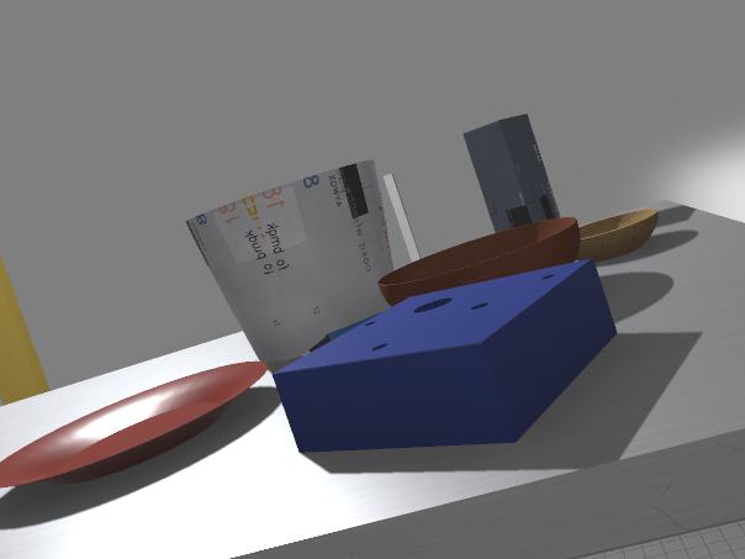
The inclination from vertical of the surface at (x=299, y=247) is 9 degrees.
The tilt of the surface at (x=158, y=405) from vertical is 68 degrees.
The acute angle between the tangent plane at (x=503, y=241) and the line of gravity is 9 degrees.
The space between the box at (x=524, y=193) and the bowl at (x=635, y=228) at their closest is 96 millimeters.
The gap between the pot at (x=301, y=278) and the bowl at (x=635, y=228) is 147 millimeters.
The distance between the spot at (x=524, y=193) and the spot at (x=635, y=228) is 194 millimeters.
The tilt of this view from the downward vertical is 84 degrees.
